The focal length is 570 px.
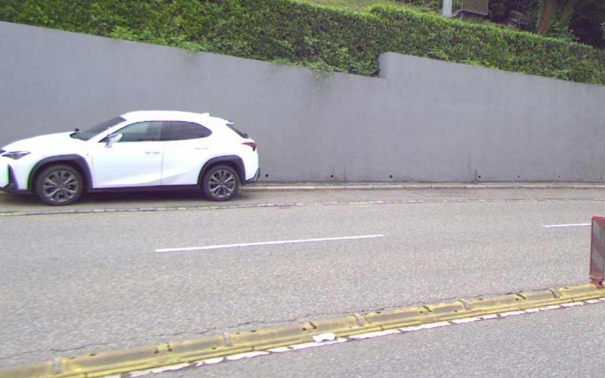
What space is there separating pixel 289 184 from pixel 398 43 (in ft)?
17.9

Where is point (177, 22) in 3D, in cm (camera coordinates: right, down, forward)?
(-293, -381, 1370)

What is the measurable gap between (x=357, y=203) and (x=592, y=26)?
21.7 m

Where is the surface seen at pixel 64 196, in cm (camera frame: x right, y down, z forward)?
(-384, 9, 994)

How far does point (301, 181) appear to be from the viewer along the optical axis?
42.6 feet

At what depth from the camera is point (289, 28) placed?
14.2 m

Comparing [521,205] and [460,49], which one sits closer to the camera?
[521,205]

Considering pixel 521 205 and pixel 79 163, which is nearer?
pixel 79 163

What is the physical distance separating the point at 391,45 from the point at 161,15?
5.97 meters

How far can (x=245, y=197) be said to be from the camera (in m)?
10.9

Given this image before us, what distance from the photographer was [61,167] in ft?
32.3

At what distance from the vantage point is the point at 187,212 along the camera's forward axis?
9402 millimetres

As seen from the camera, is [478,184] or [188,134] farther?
[478,184]

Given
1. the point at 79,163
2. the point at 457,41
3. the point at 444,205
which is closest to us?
the point at 79,163

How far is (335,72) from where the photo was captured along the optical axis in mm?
14141

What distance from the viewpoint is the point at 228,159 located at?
36.5 feet

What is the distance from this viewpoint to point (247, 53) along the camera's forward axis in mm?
13951

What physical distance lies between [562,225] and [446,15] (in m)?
8.85

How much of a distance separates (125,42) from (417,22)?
771cm

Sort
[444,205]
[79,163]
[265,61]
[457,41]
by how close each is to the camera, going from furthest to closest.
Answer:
1. [457,41]
2. [265,61]
3. [444,205]
4. [79,163]

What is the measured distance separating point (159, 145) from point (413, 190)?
5.51 meters

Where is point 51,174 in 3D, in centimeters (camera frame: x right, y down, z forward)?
(-402, -26, 982)

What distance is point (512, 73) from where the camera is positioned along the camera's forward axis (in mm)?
15715
